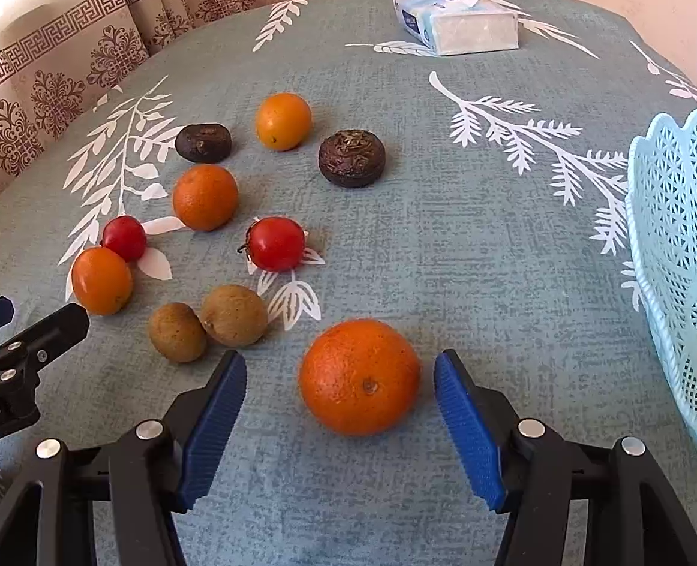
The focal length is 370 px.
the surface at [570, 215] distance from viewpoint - 163 mm
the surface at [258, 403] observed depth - 137 mm
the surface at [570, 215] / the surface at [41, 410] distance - 304 mm
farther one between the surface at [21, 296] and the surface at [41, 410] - The surface at [21, 296]
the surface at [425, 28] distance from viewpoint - 280 mm
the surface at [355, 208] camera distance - 193 mm
